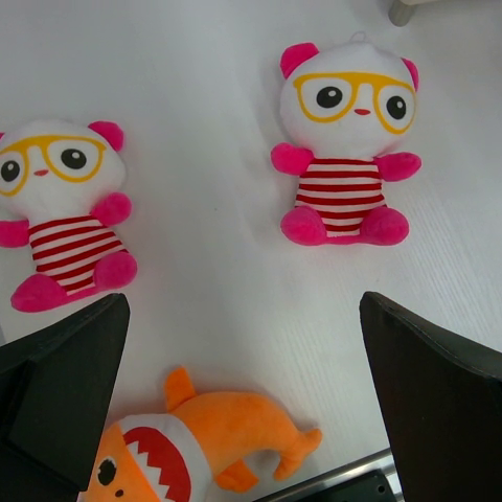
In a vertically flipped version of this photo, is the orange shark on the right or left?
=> Left
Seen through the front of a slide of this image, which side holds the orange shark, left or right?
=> Left
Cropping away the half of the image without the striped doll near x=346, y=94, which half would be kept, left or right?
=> Right
